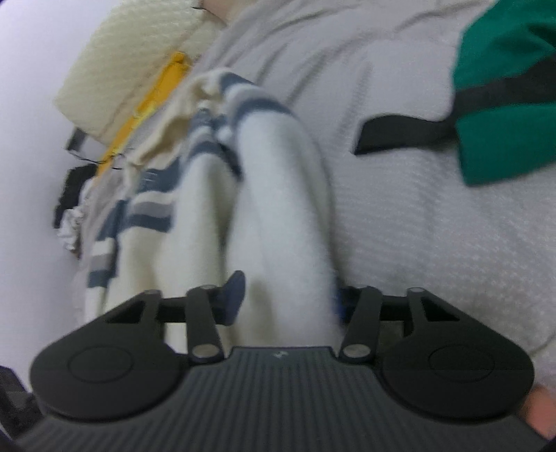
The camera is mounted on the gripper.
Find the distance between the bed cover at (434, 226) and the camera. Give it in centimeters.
Roughly 13.7 centimetres.

